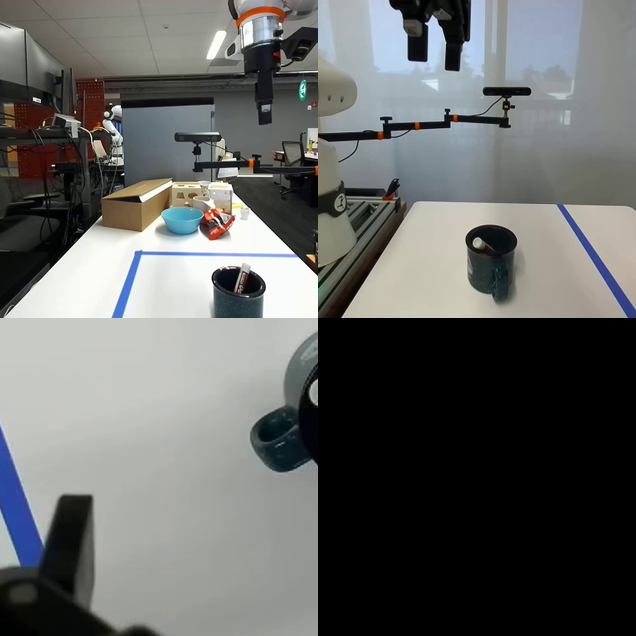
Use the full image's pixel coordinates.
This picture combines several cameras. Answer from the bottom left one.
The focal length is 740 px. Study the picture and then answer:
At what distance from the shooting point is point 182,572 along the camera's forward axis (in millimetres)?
618

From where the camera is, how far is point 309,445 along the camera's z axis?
0.479 meters

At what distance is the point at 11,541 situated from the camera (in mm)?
610

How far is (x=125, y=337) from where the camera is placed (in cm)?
55.1

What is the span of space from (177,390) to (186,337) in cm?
4.2

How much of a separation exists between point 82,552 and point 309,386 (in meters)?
0.362

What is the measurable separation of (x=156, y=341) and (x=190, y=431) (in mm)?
76

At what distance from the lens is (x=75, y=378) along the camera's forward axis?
562mm

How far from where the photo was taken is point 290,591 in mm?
623

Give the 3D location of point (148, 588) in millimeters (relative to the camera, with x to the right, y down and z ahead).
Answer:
(-10, 93, 624)

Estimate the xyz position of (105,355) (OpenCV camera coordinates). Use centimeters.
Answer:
(-4.1, -9.3, 55.6)

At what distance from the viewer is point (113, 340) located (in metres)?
0.552

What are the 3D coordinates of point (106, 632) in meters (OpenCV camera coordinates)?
(-0.007, 0.021, 0.103)

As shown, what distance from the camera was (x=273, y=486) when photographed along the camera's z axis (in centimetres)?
59.2

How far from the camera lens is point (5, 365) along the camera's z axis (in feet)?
1.835

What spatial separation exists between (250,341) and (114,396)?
111 mm
